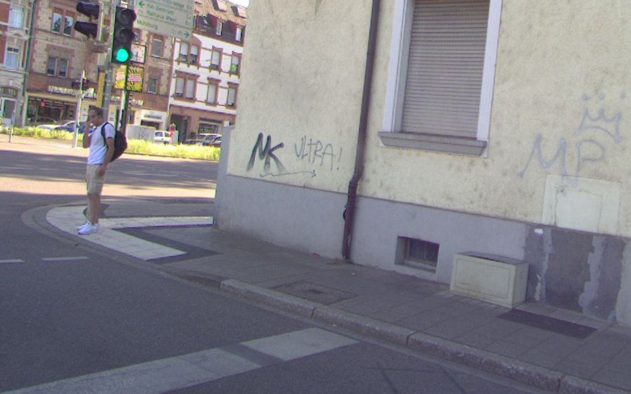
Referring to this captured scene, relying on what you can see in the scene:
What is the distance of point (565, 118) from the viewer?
658cm

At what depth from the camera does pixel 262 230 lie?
9.46m

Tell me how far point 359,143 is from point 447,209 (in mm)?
1507

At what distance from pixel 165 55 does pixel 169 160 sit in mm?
38263

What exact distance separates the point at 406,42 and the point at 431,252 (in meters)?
2.62

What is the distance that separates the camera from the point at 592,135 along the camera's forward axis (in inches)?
251

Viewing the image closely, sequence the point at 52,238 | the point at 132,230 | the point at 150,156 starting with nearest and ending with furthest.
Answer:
the point at 52,238 < the point at 132,230 < the point at 150,156

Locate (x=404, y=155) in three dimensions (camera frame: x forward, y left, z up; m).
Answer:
(7.94, -1.12, 0.50)

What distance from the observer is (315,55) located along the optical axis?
8959 mm

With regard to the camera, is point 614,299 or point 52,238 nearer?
point 614,299

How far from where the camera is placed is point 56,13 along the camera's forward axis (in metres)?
59.8

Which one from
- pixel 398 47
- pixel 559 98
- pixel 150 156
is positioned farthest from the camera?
pixel 150 156

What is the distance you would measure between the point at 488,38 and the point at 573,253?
257 centimetres

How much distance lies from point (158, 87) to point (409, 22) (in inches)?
2477

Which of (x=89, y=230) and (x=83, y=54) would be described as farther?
(x=83, y=54)

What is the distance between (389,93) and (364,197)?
135 centimetres

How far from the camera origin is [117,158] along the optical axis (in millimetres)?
9613

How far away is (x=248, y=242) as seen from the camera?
947 centimetres

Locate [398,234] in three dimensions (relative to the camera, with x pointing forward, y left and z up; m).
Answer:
(7.90, -1.04, -0.44)

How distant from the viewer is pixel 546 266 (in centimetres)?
662

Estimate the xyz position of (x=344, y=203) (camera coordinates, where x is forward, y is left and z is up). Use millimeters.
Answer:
(8487, -405, -84)

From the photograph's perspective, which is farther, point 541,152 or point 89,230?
point 89,230

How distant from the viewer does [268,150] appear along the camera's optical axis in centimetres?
949
